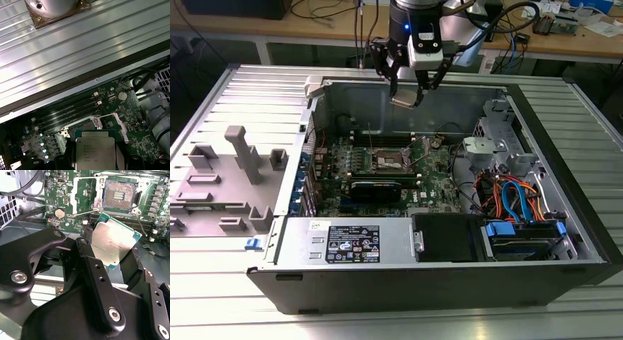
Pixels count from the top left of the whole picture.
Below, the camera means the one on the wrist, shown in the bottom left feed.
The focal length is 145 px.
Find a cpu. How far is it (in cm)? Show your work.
Location: (116, 237)
Endpoints: (92, 231), (127, 252)
Size in the image = √((127 - 92)² + (252 - 231)²) = 41 px
Actual size ≈ 4.2 cm
Distance = focal length · actual size / size in the image = 145 · 4.2 / 41 = 14.9 cm
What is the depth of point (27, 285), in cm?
6.1
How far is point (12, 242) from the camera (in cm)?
7.8
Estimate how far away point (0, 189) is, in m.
0.199
